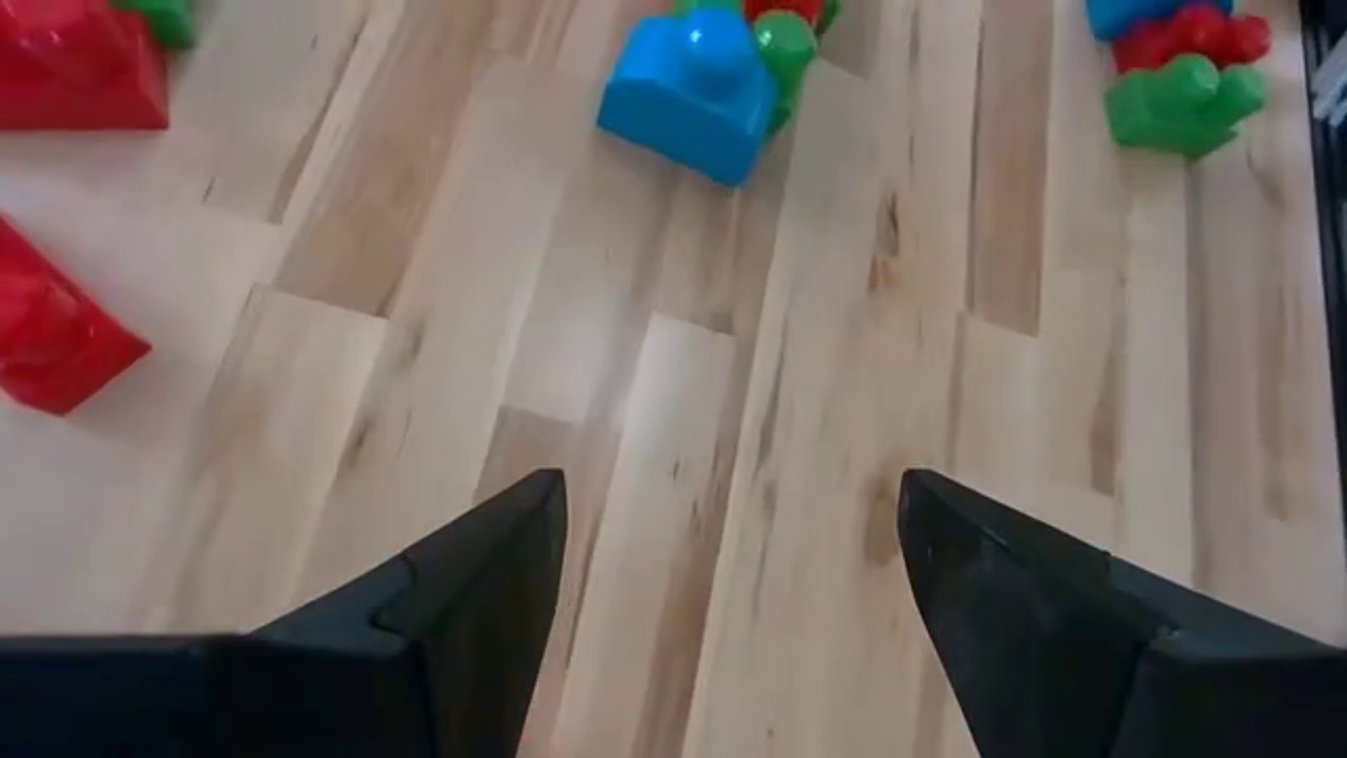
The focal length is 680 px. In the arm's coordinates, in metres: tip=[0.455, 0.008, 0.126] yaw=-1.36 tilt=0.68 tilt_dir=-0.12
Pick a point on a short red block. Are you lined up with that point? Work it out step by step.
Short red block: pixel (68, 348)
Going straight down, the gripper lands at: (612, 548)
Offset right in the picture ~ -0.159 m
Offset up in the picture ~ 0.051 m
Picture right, in the arm's axes = (cos(yaw), sin(yaw)) = (cos(-1.36), sin(-1.36)) = (0.209, -0.978)
Picture up, in the arm's axes = (-sin(yaw), cos(yaw)) = (0.978, 0.209)
Move = offset right * picture right + offset up * picture up = -0.159 * (0.209, -0.978) + 0.051 * (0.978, 0.209) = (0.017, 0.166) m
New position = tip + move = (0.455, 0.008) + (0.017, 0.166) = (0.472, 0.174) m
Distance to move = sqrt(0.017**2 + 0.166**2) = 0.167 m
Lined up (within 0.02 m)? 0.167 >= 0.02, so no
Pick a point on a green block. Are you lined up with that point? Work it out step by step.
Green block: pixel (1181, 106)
Going straight down, the gripper lands at: (612, 548)
Offset right in the picture ~ 0.271 m
Offset up in the picture ~ 0.210 m
Picture right, in the arm's axes = (cos(yaw), sin(yaw)) = (cos(-1.36), sin(-1.36)) = (0.209, -0.978)
Picture up, in the arm's axes = (-sin(yaw), cos(yaw)) = (0.978, 0.209)
Move = offset right * picture right + offset up * picture up = 0.271 * (0.209, -0.978) + 0.210 * (0.978, 0.209) = (0.262, -0.221) m
New position = tip + move = (0.455, 0.008) + (0.262, -0.221) = (0.717, -0.213) m
Distance to move = sqrt(0.262**2 + (-0.221)**2) = 0.343 m
Lined up (within 0.02 m)? 0.343 >= 0.02, so no
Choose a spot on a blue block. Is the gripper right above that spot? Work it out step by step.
Blue block: pixel (689, 93)
Going straight down, the gripper lands at: (612, 548)
Offset right in the picture ~ 0.017 m
Offset up in the picture ~ 0.155 m
Picture right, in the arm's axes = (cos(yaw), sin(yaw)) = (cos(-1.36), sin(-1.36)) = (0.209, -0.978)
Picture up, in the arm's axes = (-sin(yaw), cos(yaw)) = (0.978, 0.209)
Move = offset right * picture right + offset up * picture up = 0.017 * (0.209, -0.978) + 0.155 * (0.978, 0.209) = (0.155, 0.016) m
New position = tip + move = (0.455, 0.008) + (0.155, 0.016) = (0.610, 0.024) m
Distance to move = sqrt(0.155**2 + 0.016**2) = 0.156 m
Lined up (within 0.02 m)? 0.156 >= 0.02, so no
